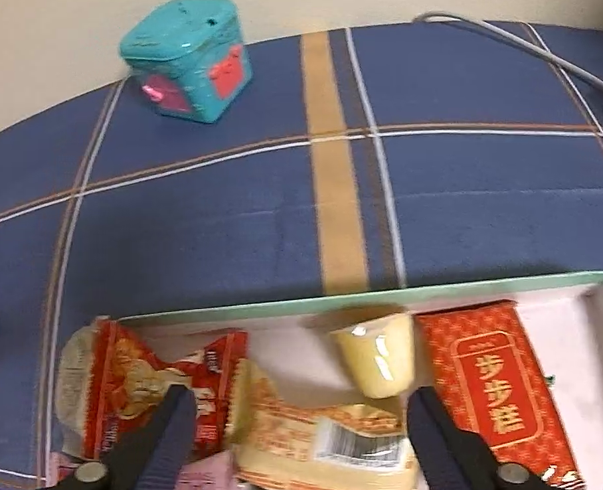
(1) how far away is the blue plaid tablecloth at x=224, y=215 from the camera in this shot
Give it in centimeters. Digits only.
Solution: 27.4
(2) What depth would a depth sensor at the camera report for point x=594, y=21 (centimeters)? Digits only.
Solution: 33.8
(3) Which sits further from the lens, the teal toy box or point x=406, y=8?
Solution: point x=406, y=8
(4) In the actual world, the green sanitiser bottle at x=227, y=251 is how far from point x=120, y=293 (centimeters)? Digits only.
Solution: Not in view
